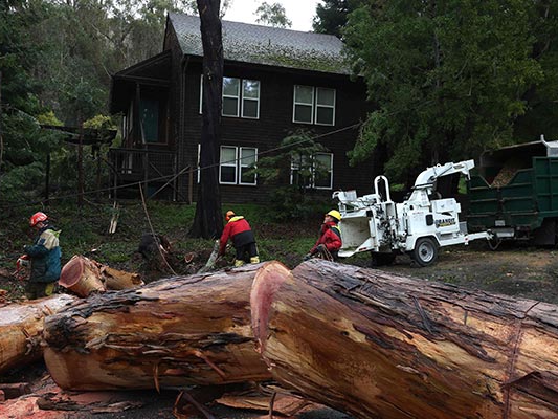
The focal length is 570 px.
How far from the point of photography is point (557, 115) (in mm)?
17932

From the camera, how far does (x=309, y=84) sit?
2429cm

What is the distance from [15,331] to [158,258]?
5.24 m

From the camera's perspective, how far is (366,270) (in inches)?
140

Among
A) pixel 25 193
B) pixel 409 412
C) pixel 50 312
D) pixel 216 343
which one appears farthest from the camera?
pixel 25 193

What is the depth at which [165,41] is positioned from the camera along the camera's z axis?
27.0 meters

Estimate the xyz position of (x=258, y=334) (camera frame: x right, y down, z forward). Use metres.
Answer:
(-0.13, 0.76, 3.47)

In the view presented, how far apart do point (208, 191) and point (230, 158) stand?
7461mm

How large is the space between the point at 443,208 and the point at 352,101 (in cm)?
1274

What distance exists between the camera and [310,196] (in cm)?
2235

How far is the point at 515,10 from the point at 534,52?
9.94ft

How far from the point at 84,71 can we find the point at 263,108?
80.2ft

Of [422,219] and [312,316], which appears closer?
[312,316]

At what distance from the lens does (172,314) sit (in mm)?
4056

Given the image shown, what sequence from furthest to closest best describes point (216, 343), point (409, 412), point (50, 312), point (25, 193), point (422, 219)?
point (25, 193) > point (422, 219) > point (50, 312) > point (216, 343) > point (409, 412)

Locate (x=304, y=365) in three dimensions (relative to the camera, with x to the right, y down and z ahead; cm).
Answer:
(14, 88, 323)

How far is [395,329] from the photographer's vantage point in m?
2.99

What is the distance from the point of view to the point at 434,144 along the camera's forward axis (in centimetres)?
1779

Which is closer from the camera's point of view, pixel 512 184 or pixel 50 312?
pixel 50 312

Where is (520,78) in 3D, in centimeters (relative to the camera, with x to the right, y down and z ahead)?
(625, -340, 1483)

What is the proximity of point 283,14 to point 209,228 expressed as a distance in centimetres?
4165

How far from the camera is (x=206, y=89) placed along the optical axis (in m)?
16.1
